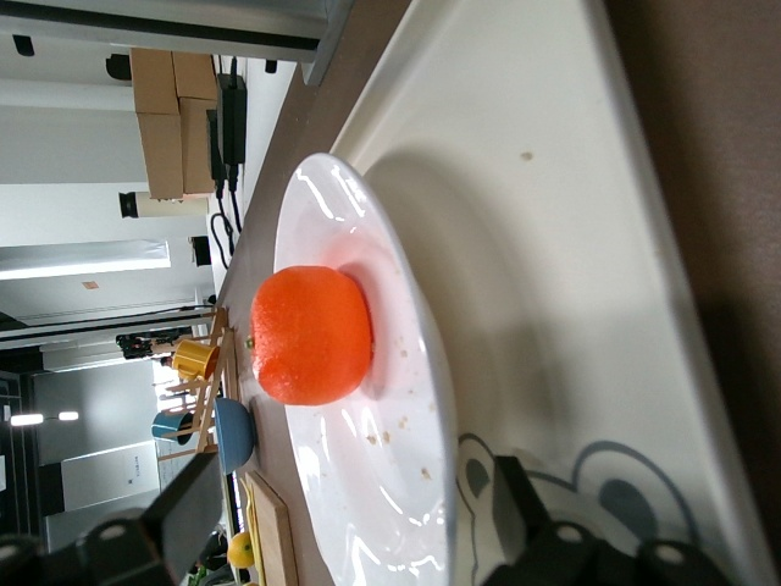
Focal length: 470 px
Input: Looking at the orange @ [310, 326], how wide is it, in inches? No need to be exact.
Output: 2 in
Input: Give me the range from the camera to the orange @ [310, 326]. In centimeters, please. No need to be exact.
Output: 21 cm
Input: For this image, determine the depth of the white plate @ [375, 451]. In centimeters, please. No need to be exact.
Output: 24 cm
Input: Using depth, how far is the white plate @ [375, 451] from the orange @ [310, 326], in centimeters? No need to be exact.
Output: 8 cm
